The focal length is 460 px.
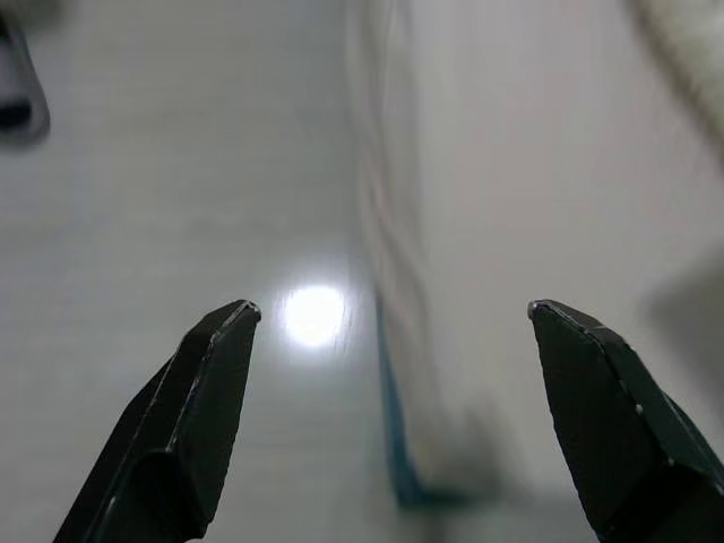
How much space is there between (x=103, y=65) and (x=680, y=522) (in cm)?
106.0

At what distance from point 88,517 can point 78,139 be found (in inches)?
38.16

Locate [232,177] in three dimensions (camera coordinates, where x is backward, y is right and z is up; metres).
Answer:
(-0.840, -0.240, 0.167)

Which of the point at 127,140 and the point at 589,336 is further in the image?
the point at 127,140

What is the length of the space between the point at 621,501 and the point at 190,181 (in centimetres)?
86.8

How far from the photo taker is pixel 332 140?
84.4cm

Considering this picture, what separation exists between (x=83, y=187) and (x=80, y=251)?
11.8 cm

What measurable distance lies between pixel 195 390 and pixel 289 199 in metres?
0.774

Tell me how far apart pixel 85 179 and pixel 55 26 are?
31.1cm

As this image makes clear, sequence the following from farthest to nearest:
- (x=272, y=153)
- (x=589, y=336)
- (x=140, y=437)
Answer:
(x=272, y=153)
(x=589, y=336)
(x=140, y=437)

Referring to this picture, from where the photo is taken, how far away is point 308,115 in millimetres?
858

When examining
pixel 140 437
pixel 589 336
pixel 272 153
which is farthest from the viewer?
pixel 272 153

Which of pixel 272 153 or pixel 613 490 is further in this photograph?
pixel 272 153

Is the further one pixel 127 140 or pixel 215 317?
pixel 127 140

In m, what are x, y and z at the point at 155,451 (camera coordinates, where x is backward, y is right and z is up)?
(-0.067, -0.030, -0.026)

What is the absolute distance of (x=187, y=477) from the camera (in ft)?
0.241

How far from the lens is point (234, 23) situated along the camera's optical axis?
902 millimetres

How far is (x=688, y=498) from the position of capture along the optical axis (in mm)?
65

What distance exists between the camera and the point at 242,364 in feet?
0.334

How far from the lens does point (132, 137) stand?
2.794ft

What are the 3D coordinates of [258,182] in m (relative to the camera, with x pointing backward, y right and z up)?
(-0.837, -0.192, 0.156)

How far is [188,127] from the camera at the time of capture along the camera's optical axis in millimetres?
854

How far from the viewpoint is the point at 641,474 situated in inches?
2.72
